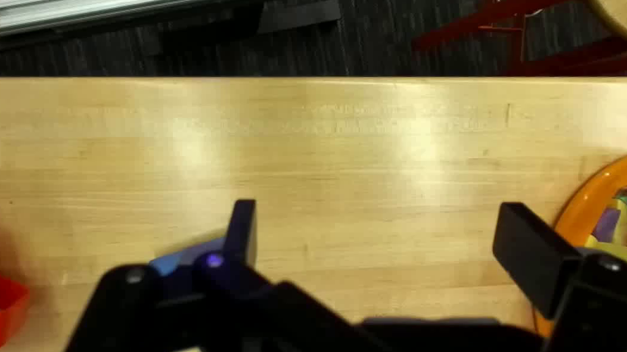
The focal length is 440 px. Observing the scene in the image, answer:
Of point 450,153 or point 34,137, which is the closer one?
point 34,137

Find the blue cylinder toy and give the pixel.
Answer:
[177,257]

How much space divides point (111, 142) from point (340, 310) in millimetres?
268

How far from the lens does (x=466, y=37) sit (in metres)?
1.330

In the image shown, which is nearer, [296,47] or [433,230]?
[433,230]

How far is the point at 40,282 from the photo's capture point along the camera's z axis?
1.263 ft

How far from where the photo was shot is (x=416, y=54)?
1312 mm

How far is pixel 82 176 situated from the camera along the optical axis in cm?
38.2

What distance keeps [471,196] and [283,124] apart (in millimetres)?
201

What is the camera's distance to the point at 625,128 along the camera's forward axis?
0.459 meters

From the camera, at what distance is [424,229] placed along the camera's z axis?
0.438 meters

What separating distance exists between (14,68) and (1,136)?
95.9 cm

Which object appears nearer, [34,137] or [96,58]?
[34,137]

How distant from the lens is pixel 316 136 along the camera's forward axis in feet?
1.351

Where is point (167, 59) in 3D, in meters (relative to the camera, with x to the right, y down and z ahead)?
(-0.403, -0.323, 1.192)

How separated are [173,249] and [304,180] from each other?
0.451ft

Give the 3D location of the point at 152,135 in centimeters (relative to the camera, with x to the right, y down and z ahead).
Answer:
(-14.5, -3.7, 38.8)

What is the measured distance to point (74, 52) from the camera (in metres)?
1.150
